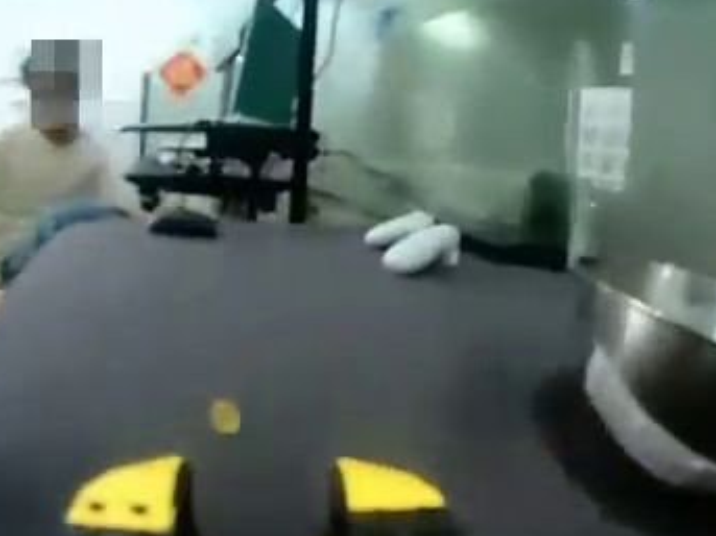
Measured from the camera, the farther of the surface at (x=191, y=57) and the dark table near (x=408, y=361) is the surface at (x=191, y=57).
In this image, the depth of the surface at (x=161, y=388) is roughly 0.210 m.
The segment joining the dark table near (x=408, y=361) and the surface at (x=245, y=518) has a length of 0.170 m.
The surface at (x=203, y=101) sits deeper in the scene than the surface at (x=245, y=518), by 2.971 m.
